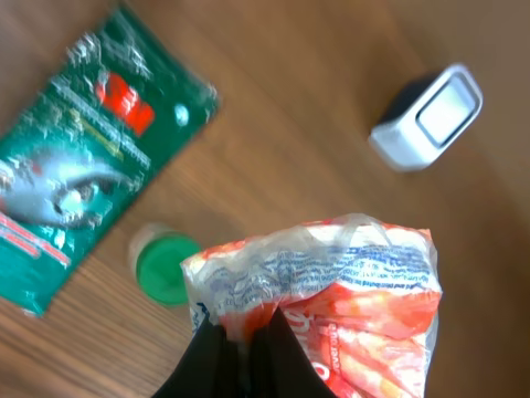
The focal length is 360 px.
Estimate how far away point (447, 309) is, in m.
0.63
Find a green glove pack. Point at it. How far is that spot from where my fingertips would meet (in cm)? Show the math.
Where the fingertips would meet: pixel (242, 326), depth: about 9.5 cm
Green glove pack: pixel (13, 222), depth: about 33.1 cm
Ahead = object depth - fingertip depth = 33.1 - 9.5 = 23.6 cm
Right of the fingertips: about -21.5 cm
Down from the fingertips: about -1.3 cm
Distance = sqrt(ahead^2 + right^2 + down^2) = sqrt(23.6^2 + (-21.5)^2 + (-1.3)^2) = 32.0 cm
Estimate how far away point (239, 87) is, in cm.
43.1
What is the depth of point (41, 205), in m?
0.34
